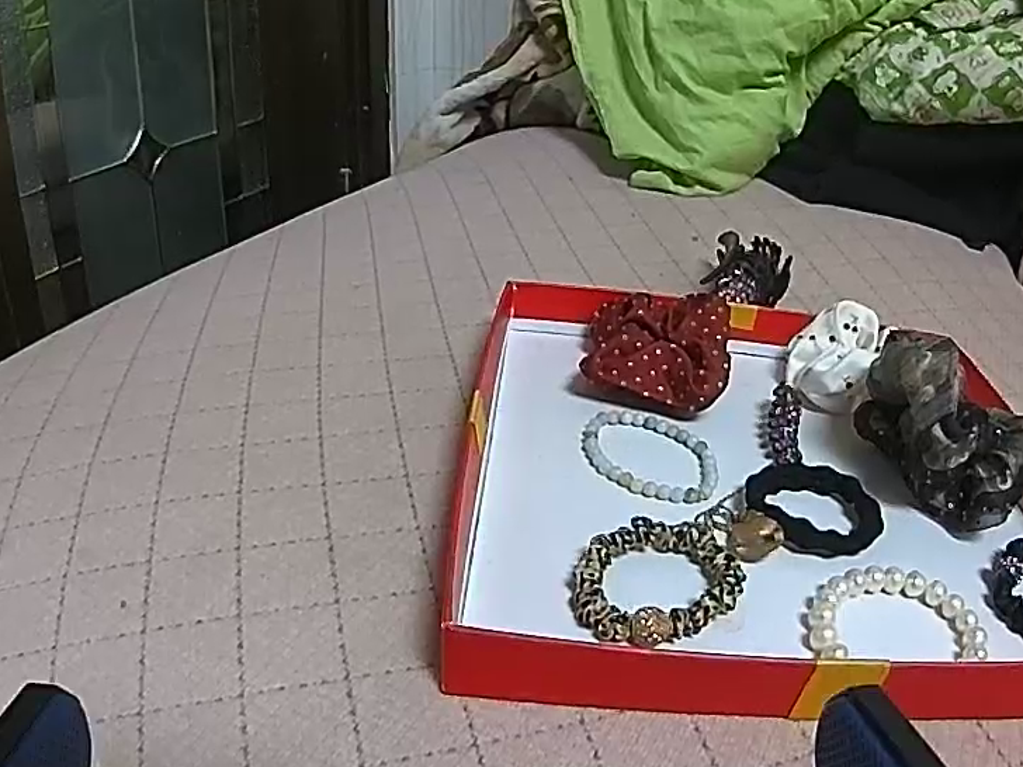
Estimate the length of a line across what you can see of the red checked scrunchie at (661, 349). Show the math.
True span ≈ 6.6 cm
Edges: (585, 354), (728, 354)
Span in the image = 728 − 585 = 143 px
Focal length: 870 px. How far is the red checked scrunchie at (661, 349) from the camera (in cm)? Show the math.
Depth = focal length × true span / span in the image = 870 × 6.6 / 143 = 40.2 cm
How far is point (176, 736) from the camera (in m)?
0.246
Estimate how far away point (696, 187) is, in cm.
68.0
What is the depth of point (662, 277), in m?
0.564
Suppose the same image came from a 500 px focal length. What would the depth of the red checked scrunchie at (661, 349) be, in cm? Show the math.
Depth = focal length × true span / span in the image = 500 × 6.6 / 143 = 23.1 cm
